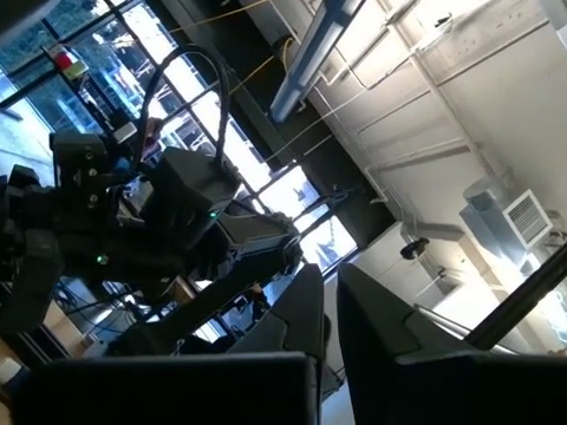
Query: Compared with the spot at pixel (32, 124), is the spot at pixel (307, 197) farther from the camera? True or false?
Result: True.
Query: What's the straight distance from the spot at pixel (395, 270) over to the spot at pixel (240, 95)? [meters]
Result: Around 2.73 m.
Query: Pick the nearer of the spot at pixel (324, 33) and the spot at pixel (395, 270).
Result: The spot at pixel (324, 33).
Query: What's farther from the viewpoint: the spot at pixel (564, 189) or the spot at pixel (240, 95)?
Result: The spot at pixel (240, 95).
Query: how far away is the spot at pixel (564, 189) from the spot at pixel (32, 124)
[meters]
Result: Around 4.57 m.
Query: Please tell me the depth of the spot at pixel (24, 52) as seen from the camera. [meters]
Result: Around 3.74 m.
